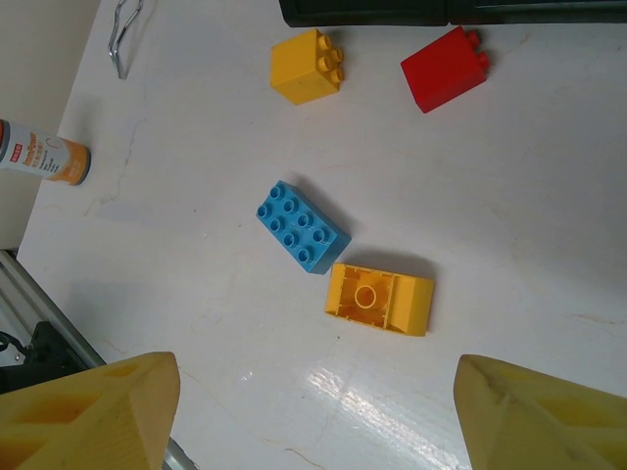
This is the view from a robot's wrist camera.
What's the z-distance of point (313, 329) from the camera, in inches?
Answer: 10.1 in
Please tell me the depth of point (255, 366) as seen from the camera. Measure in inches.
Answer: 11.0 in
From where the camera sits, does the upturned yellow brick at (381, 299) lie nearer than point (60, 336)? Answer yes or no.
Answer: yes
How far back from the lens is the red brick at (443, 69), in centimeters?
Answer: 21.8 cm
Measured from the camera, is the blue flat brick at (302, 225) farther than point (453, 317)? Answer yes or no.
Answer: yes
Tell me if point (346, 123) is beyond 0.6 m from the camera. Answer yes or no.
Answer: no
